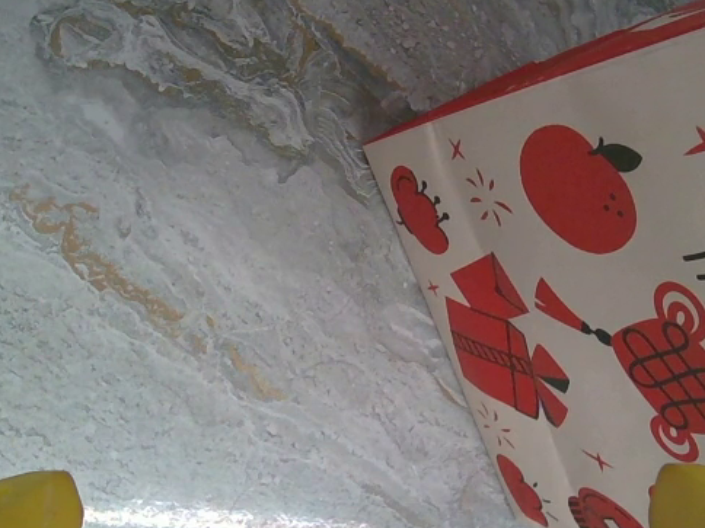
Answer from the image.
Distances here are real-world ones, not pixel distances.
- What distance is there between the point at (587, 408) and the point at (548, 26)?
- ~19.6 centimeters
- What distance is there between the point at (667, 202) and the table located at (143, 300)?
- ~17.3 centimeters
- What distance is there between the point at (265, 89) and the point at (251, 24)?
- ~2.5 centimeters
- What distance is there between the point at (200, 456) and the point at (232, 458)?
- ~1.3 centimeters
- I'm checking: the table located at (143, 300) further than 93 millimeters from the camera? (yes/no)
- yes
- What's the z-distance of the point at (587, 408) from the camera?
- 19.4 centimeters.
